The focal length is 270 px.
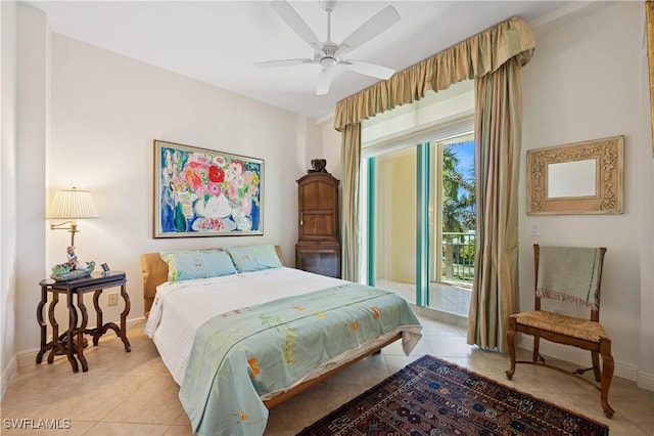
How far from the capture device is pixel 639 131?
202 centimetres

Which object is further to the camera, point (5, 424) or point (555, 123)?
point (555, 123)

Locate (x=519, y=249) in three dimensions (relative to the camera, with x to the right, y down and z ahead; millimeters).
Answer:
(1809, 293, 2574)

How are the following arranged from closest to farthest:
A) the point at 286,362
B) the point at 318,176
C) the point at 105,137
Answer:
1. the point at 286,362
2. the point at 105,137
3. the point at 318,176

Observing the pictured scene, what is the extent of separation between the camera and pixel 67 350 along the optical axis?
2168 mm

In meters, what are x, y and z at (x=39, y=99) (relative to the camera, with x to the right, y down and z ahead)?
(-2.42, -0.99, 2.31)

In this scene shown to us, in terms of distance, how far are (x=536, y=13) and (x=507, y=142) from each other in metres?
1.07

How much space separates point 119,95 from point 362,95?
2792 mm

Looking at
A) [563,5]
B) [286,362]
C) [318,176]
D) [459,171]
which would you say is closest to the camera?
[286,362]

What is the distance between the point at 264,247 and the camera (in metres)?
3.64

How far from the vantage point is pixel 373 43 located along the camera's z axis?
268 centimetres

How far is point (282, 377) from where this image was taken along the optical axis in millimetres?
1532

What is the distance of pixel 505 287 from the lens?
2.39 metres

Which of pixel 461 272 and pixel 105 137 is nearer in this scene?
pixel 105 137

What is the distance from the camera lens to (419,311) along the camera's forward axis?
362 centimetres

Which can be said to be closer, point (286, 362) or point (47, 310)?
point (286, 362)

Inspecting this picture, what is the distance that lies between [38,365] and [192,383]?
171 centimetres

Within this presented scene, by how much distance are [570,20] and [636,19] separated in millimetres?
405

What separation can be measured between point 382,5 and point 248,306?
2.60 metres

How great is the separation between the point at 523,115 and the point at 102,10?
12.5ft

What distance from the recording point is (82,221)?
8.90ft

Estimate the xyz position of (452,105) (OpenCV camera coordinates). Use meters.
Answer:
(1.43, -1.28, 3.12)

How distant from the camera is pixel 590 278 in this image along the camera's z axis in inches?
80.7
